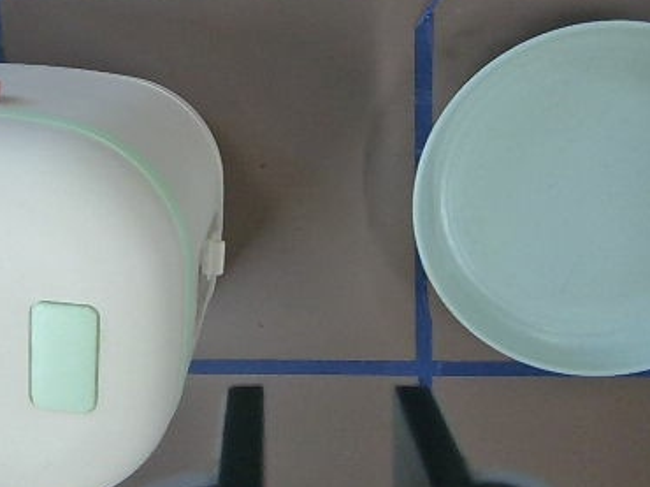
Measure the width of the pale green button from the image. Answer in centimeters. Around 2.5 centimeters.
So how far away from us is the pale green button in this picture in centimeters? Around 30.3 centimeters.
